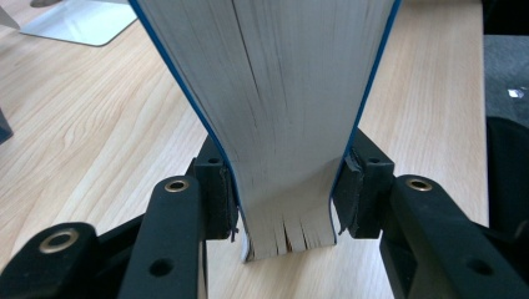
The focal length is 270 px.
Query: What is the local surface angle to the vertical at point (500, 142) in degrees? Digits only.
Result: 72
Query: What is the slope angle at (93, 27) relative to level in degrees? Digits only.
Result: 0
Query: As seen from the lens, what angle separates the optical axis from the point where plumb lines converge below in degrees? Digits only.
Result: 36
